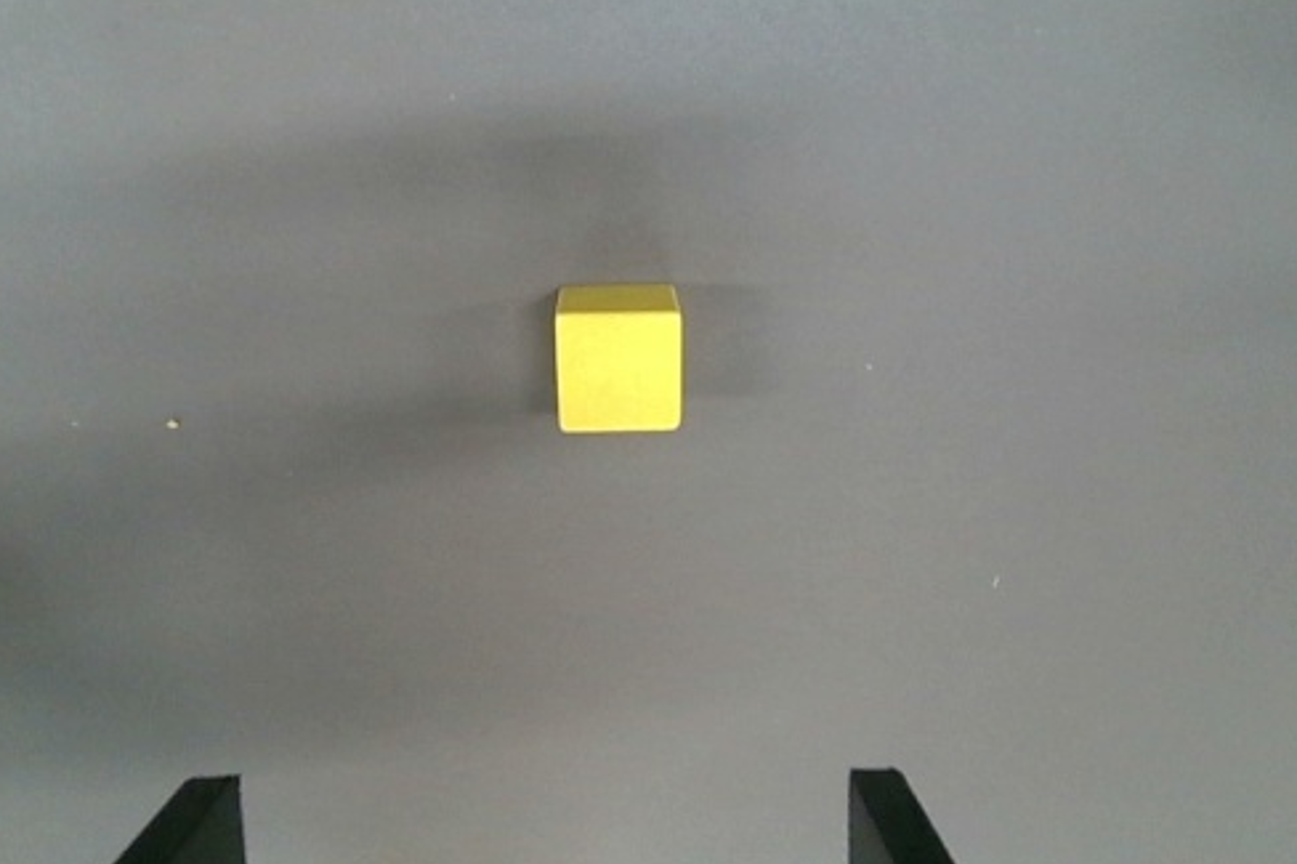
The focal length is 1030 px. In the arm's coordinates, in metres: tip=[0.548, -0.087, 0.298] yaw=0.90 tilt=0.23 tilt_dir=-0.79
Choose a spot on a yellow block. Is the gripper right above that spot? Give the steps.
Yellow block: pixel (620, 354)
Going straight down, the gripper lands at: (598, 345)
Error right in the picture ≈ 0.009 m
Error up in the picture ≈ -0.003 m
Picture right, in the arm's axes = (cos(yaw), sin(yaw)) = (cos(0.90), sin(0.90)) = (0.622, 0.783)
Picture up, in the arm's axes = (-sin(yaw), cos(yaw)) = (-0.783, 0.622)
Move = error right × picture right + error up × picture up = 0.009 × (0.622, 0.783) + (-0.003) × (-0.783, 0.622) = (0.008, 0.005) m
Target = tip + move = (0.548, -0.087) + (0.008, 0.005) = (0.556, -0.082) m
Distance to move = √(0.008² + 0.005²) = 0.009 m
Lined up (within 0.02 m)? 0.009 < 0.02, so yes
